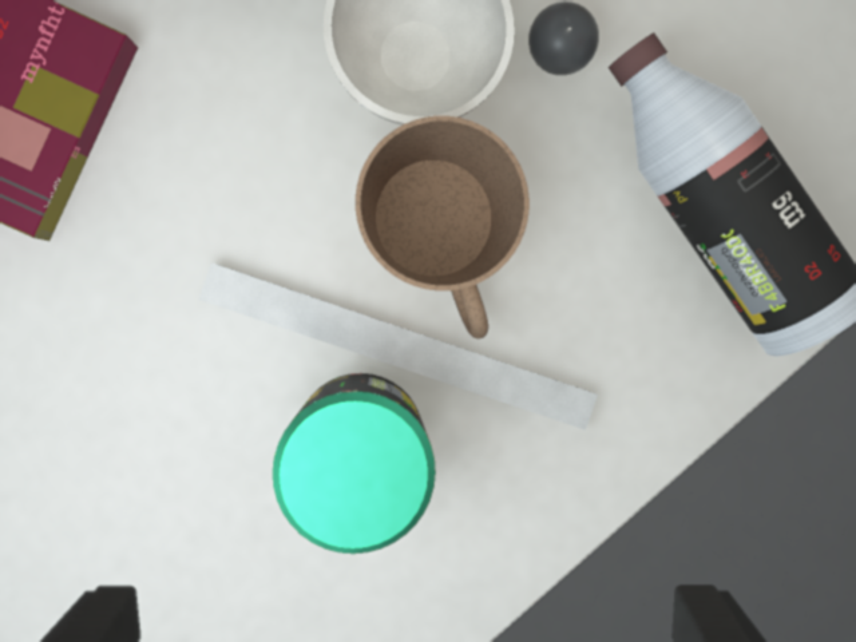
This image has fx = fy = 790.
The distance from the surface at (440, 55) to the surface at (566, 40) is 7.5 cm.
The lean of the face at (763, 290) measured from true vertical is 40°.
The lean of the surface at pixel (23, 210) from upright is 90°.
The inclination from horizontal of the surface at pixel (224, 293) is 0°.
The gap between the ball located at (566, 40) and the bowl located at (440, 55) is 1.8 cm.
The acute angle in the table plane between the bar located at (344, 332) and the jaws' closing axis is 19°.
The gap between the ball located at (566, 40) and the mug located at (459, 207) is 6.5 cm.
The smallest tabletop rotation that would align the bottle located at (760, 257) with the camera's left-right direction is 54°.
